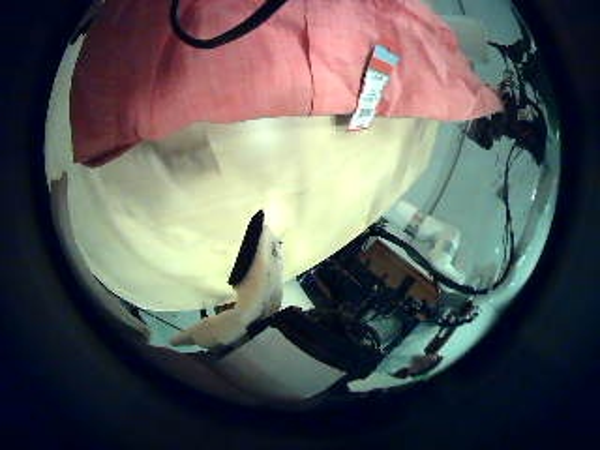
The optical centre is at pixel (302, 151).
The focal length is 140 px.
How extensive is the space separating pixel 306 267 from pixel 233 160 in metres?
0.279

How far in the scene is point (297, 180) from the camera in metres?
0.143

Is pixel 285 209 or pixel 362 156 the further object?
pixel 362 156

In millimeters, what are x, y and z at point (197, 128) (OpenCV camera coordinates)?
(-70, -16, 81)

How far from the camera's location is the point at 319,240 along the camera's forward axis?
0.220 metres

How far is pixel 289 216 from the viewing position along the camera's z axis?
15.7 cm

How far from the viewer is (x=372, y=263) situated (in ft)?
4.089

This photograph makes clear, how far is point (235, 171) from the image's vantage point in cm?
10.6

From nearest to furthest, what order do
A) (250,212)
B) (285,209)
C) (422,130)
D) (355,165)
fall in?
(250,212)
(285,209)
(355,165)
(422,130)

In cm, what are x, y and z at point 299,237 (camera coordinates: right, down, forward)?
(-0.5, 12.1, 18.3)

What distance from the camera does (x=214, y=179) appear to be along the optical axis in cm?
9.8

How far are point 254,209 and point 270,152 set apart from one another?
59mm

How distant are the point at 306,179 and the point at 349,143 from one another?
6.8cm

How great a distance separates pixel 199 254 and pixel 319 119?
191 mm

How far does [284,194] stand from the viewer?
0.140 meters

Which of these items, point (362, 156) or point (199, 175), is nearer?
point (199, 175)

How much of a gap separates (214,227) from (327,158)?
0.443 ft

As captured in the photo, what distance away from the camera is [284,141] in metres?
0.120

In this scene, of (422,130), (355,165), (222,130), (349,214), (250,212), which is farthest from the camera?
(422,130)

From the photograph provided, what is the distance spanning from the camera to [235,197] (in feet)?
0.370

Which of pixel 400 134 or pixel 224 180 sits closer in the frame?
pixel 224 180

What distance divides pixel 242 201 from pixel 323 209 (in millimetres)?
113

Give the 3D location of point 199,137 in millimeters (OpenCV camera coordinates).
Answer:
(-70, -10, 83)
